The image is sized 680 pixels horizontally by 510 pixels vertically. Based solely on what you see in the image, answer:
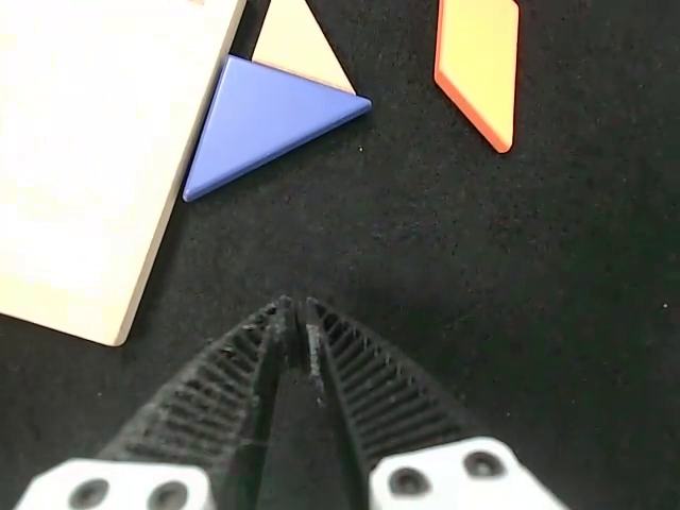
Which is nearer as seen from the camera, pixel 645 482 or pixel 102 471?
pixel 102 471

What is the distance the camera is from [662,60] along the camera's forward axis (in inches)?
6.76

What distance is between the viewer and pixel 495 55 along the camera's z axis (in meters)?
0.16

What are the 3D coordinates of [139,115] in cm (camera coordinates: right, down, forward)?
(-6.2, -4.3, 15.6)

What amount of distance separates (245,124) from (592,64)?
0.12 meters

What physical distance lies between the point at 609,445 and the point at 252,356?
13.0cm

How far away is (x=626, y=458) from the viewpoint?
0.529ft

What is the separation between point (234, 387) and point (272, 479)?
2.87 inches

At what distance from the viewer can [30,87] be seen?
15.5 cm

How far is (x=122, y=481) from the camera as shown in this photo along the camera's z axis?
2.89 inches

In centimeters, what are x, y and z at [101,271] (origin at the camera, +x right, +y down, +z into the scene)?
(-7.2, 0.7, 15.1)

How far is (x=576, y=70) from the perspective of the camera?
6.65 inches

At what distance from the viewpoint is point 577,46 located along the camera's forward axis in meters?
0.17

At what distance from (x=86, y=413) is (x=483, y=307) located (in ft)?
0.43

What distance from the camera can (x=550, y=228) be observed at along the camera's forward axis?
16.4cm

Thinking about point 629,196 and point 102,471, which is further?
point 629,196

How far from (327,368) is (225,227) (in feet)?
0.22

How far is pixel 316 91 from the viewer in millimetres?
152

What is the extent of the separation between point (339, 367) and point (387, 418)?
19mm

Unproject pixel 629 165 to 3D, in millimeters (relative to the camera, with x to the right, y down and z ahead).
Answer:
(102, -29, 168)

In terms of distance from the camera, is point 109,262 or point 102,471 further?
point 109,262
